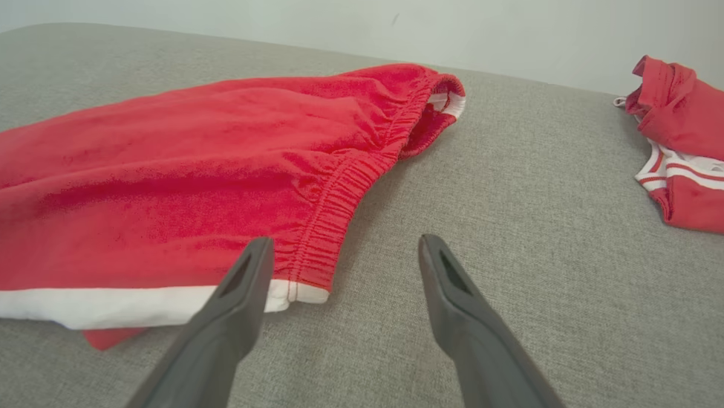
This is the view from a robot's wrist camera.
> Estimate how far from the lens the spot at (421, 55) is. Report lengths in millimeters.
574 mm
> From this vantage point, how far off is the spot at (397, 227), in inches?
8.1 in
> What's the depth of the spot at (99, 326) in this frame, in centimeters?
13.8 cm
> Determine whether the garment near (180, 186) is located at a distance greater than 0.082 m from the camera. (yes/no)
yes
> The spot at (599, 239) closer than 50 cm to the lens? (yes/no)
yes
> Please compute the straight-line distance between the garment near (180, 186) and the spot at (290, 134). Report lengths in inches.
2.4 in
